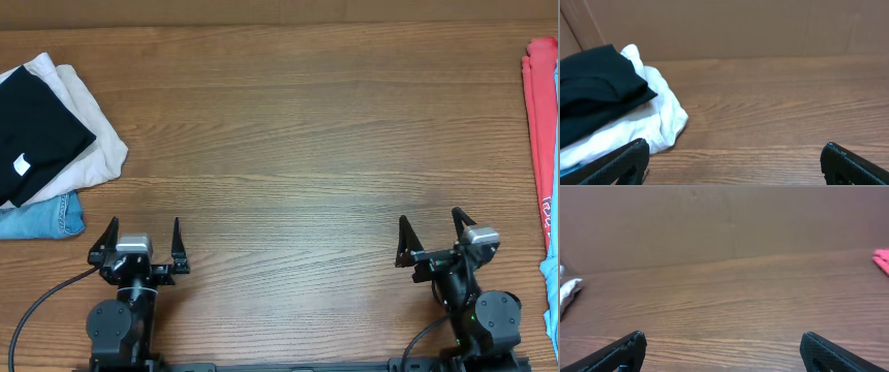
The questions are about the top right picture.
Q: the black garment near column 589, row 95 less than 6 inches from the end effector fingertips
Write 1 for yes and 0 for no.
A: 0
